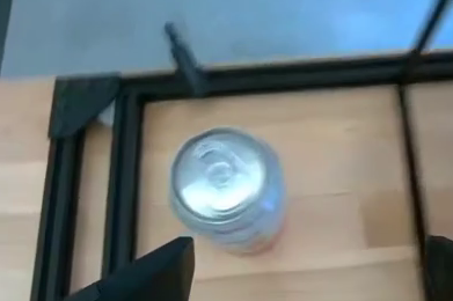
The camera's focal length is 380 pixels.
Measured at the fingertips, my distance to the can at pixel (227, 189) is 3.9 inches.
